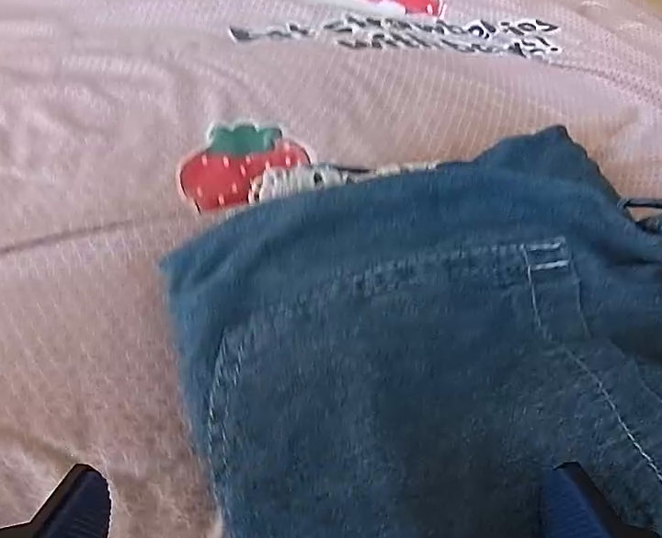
Quick one: depth of the spot at pixel 434,259? Reply in plain English. Answer: The estimated depth of the spot at pixel 434,259 from the camera is 14.7 centimeters.
how much farther is the spot at pixel 345,27 compared to the spot at pixel 555,367
Reply in plain English. Answer: The spot at pixel 345,27 is farther from the camera than the spot at pixel 555,367 by 23.2 centimeters.
Estimate how far from the lens the spot at pixel 191,519 is. Reply in plain English. Answer: The distance between the camera and the spot at pixel 191,519 comes out to 13.0 centimeters.
What is the distance between the camera and the spot at pixel 83,509? Reply in plain English. Answer: Along the camera's viewing axis, the spot at pixel 83,509 is 9.3 centimeters out.
Distance of the spot at pixel 147,99 from the lens? Reply in plain English. Answer: The spot at pixel 147,99 lies at roughly 27.1 centimeters from the camera.
